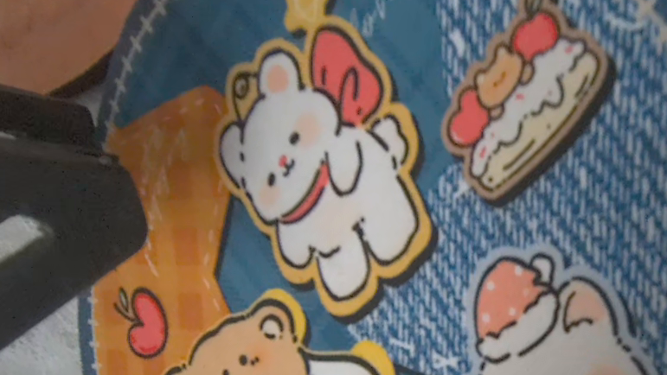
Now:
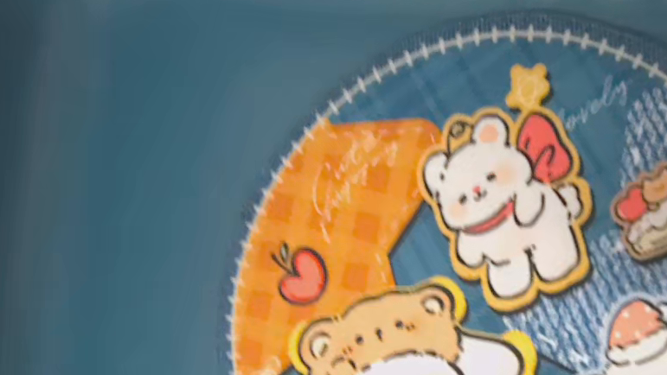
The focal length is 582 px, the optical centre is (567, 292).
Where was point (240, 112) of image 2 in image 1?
out of view
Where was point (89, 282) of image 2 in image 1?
out of view
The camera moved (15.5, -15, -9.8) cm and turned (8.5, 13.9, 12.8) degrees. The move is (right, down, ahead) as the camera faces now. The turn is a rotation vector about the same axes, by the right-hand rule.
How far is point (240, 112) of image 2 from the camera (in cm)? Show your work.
In image 1: out of view, so can't triangulate
Depth by eye ≈ 18.9 cm
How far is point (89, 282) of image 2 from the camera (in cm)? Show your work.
In image 1: out of view, so can't triangulate
Depth by eye ≈ 19.4 cm
